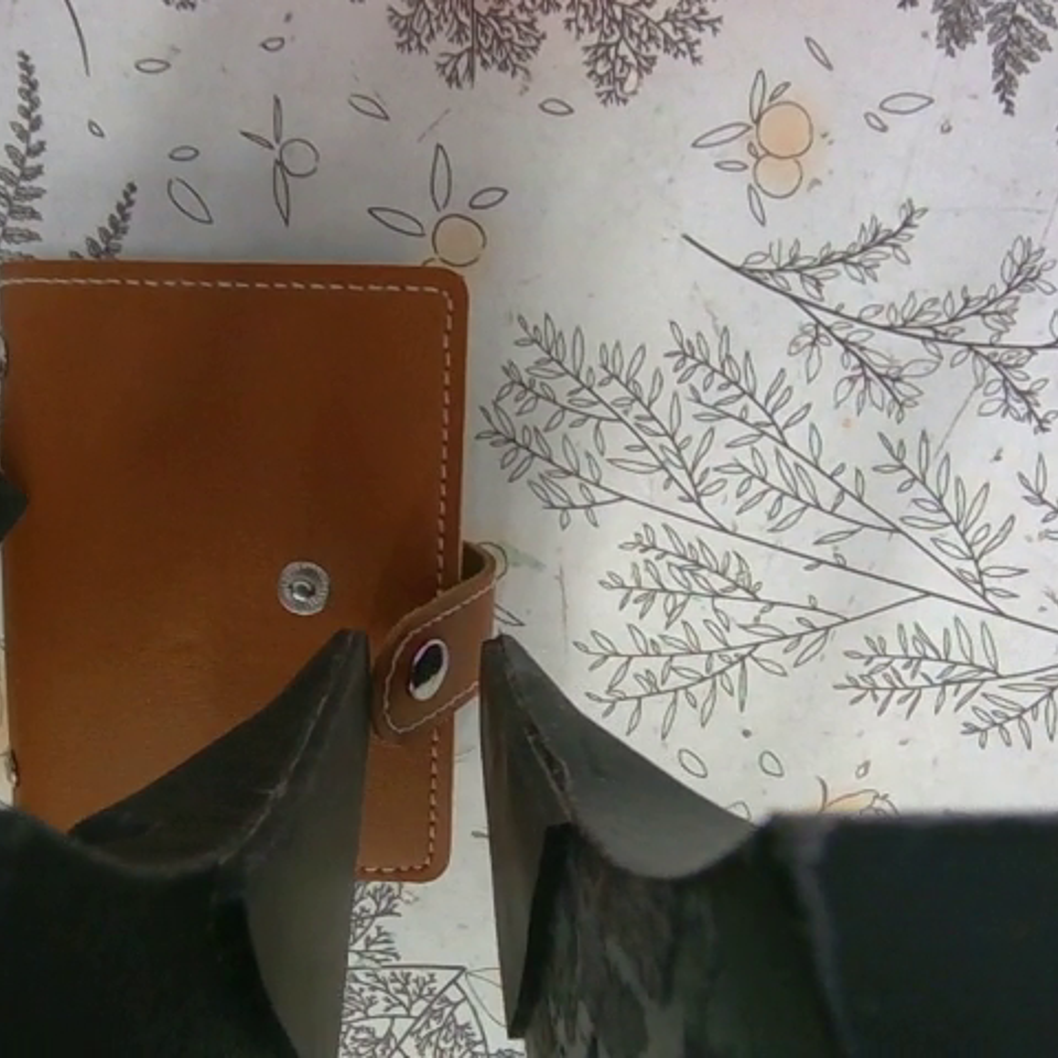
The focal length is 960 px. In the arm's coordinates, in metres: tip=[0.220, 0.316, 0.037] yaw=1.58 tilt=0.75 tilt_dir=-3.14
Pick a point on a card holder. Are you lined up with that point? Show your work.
Card holder: pixel (234, 395)
Where the gripper would land, going straight down: (422, 656)
Offset right in the picture ≈ -0.031 m
Offset up in the picture ≈ 0.040 m
Picture right, in the arm's axes = (cos(yaw), sin(yaw)) = (cos(1.58), sin(1.58)) = (-0.009, 1.000)
Picture up, in the arm's axes = (-sin(yaw), cos(yaw)) = (-1.000, -0.009)
Move = offset right × picture right + offset up × picture up = -0.031 × (-0.009, 1.000) + 0.040 × (-1.000, -0.009) = (-0.040, -0.031) m
New position = tip + move = (0.220, 0.316) + (-0.040, -0.031) = (0.180, 0.285) m
Distance to move = √((-0.040)² + (-0.031)²) = 0.051 m
Lined up (within 0.02 m)? 0.051 ≥ 0.02, so no
